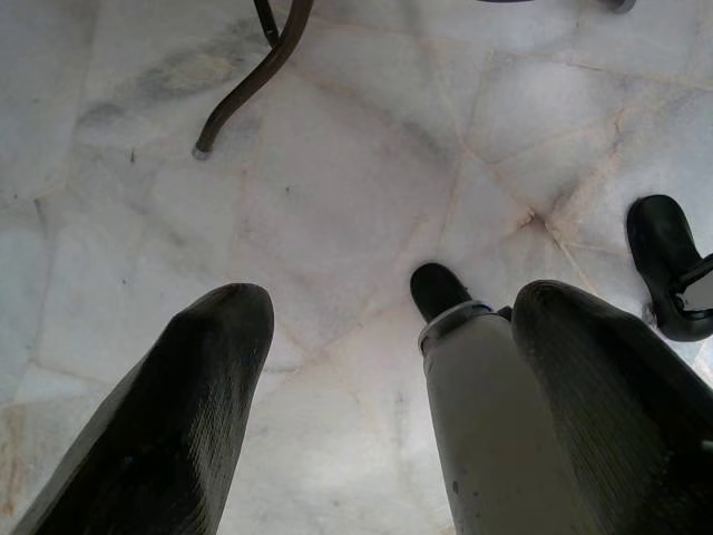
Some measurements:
Operator: Is pixel (355,71) more distant from the camera than 50 centimeters?
A) Yes
B) No
Robot: A)
Operator: Tell me: pixel (359,307) or pixel (2,305), which is nearer the camera?
A) pixel (359,307)
B) pixel (2,305)
Robot: A)
Operator: Please give distance of the floor at (334,202) from pixel (56,303).
A) 28 centimeters
B) 49 centimeters
C) 149 centimeters
D) 85 centimeters
Robot: B)
Operator: How far away does the floor at (334,202) sit from the point where this was shot?
A) 42 centimeters
B) 66 centimeters
Robot: B)
Operator: Please compute the straight-line distance between pixel (202,185) and pixel (359,307).
A) 58 centimeters
B) 30 centimeters
Robot: B)
